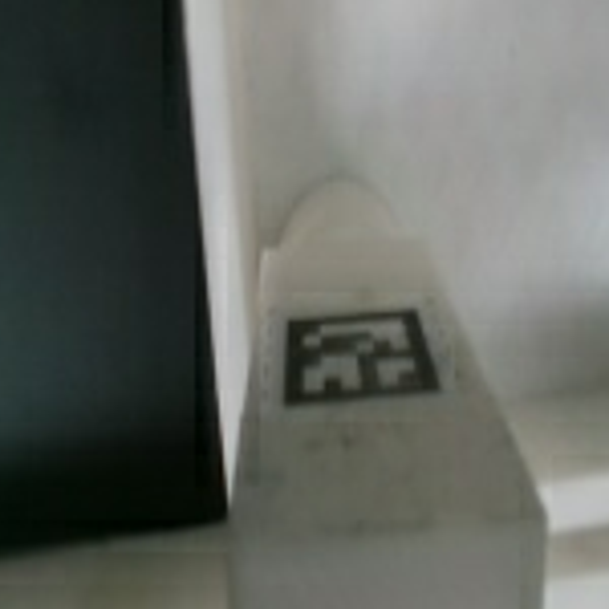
Which one is more in the foreground, the surface at [594, 590] or the surface at [205, 10]?
The surface at [205, 10]

Give the depth of the surface at [54, 22] relative to the camera. In cm, please.
14.5 centimetres

Guess how far the surface at [497, 46] is from the lens. In cm, please.
14.2 centimetres

Compute the depth of the surface at [46, 472] in camera coordinates. In cm, please.
16.5 centimetres

